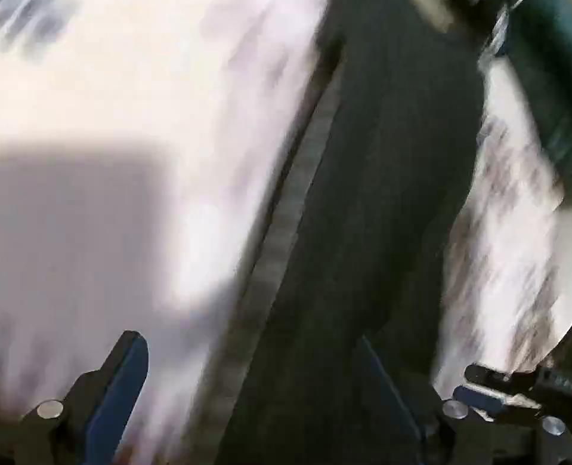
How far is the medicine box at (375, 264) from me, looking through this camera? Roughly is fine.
I don't see a medicine box.
